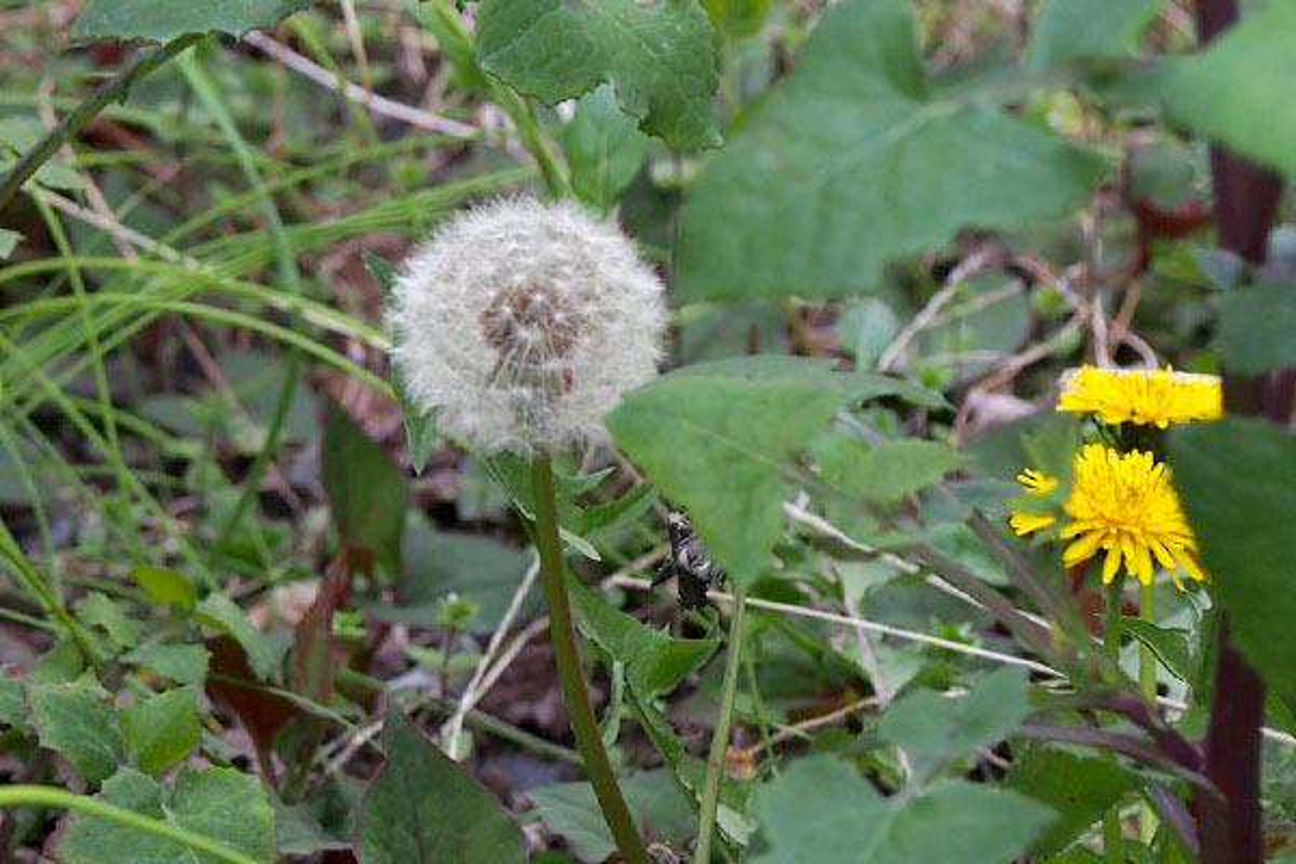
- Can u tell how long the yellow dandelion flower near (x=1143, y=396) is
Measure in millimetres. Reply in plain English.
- Measured along its longest side, the yellow dandelion flower near (x=1143, y=396) is about 31 millimetres.
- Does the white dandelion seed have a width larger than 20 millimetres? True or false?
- true
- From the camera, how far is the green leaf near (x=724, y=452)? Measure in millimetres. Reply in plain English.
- The depth at the green leaf near (x=724, y=452) is 361 millimetres.
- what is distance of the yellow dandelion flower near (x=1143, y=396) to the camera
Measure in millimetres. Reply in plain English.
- As far as I can tell, the yellow dandelion flower near (x=1143, y=396) is 432 millimetres from the camera.
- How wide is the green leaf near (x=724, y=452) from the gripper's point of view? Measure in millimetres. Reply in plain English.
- The breadth of the green leaf near (x=724, y=452) is about 30 millimetres.
